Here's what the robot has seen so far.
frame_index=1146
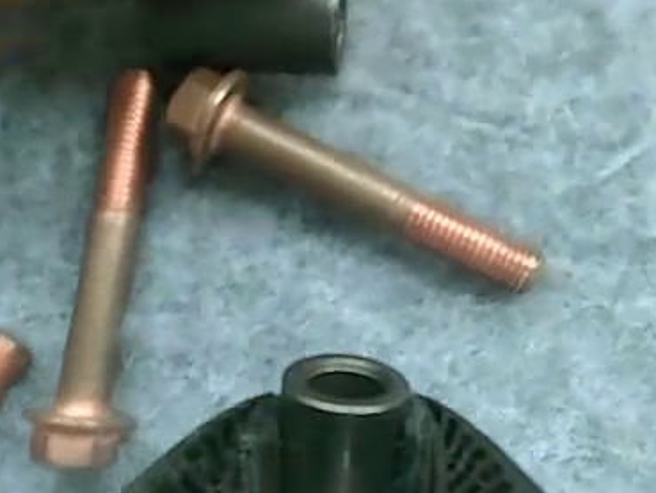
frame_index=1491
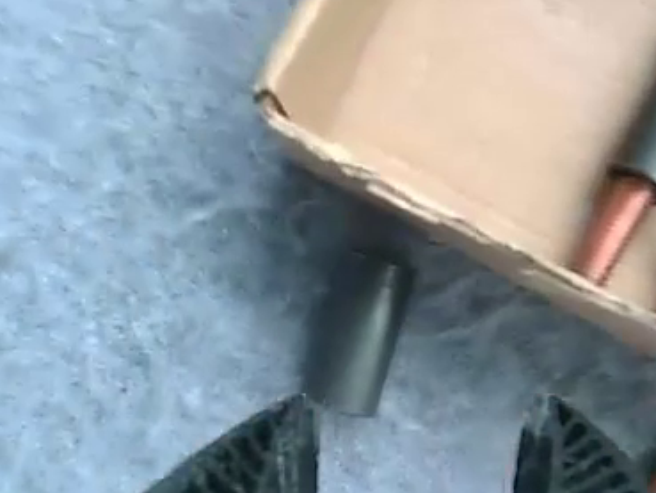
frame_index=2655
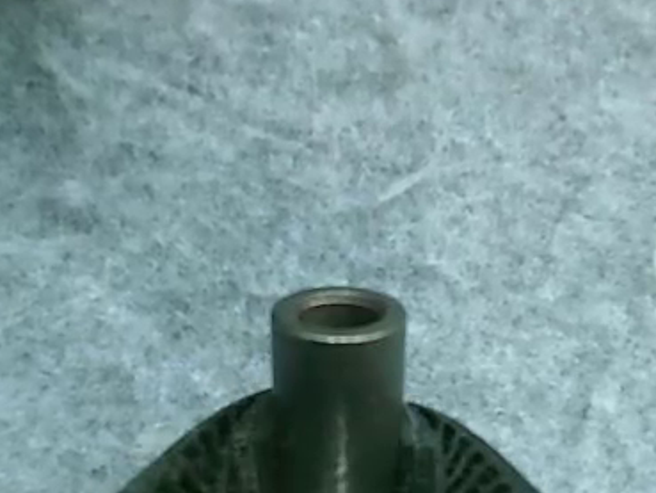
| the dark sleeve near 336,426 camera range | 10.6 centimeters |
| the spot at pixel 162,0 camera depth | 15.8 centimeters |
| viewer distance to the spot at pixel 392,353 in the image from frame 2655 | 10.6 centimeters |
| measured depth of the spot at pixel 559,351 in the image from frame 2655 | 15.4 centimeters |
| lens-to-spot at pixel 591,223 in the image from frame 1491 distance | 18.1 centimeters |
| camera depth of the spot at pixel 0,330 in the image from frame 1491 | 19.1 centimeters |
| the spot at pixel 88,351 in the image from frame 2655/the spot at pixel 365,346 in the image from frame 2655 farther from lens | the spot at pixel 88,351 in the image from frame 2655 |
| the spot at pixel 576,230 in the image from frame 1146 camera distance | 15.2 centimeters |
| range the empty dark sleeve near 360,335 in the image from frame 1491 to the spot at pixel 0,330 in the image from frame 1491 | 8.4 centimeters |
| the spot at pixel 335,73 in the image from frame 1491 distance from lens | 17.5 centimeters |
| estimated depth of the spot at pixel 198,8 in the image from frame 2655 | 15.8 centimeters |
